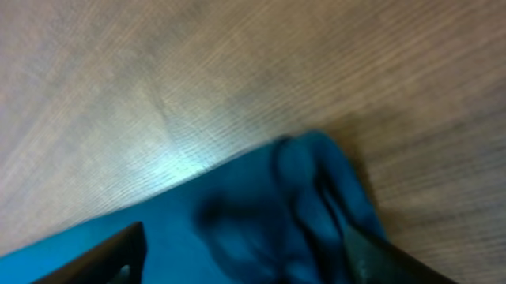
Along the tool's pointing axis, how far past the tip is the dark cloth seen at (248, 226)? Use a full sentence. The forward distance from the fingertips along the approach axis to the dark cloth seen at (248, 226) is 2.3 cm.
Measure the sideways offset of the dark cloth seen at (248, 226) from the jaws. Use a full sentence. Measured sideways from the fingers, the position of the dark cloth seen at (248, 226) is 0.1 cm to the left.
